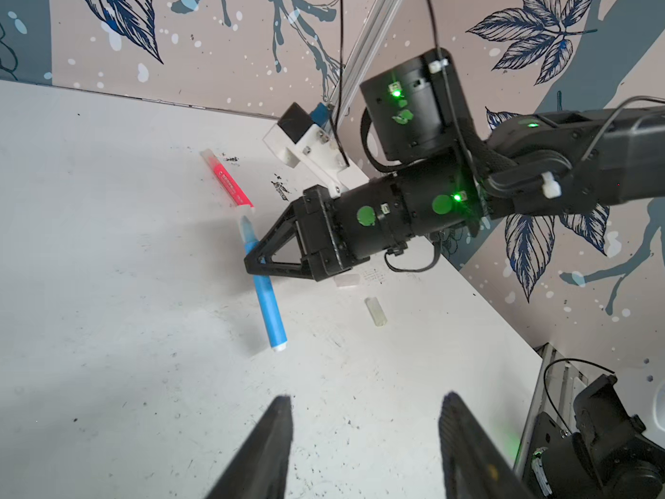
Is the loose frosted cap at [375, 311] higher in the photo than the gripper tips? yes
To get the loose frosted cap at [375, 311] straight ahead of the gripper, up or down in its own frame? down
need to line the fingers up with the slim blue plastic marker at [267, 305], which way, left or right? left
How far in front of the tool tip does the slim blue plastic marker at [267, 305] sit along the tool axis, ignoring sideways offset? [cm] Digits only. 18.1
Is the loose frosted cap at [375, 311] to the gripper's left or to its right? right
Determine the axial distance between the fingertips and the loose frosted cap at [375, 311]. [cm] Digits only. 28.6
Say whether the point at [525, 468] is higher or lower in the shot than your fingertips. lower
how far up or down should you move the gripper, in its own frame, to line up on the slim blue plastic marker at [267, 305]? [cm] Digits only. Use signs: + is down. 11.5
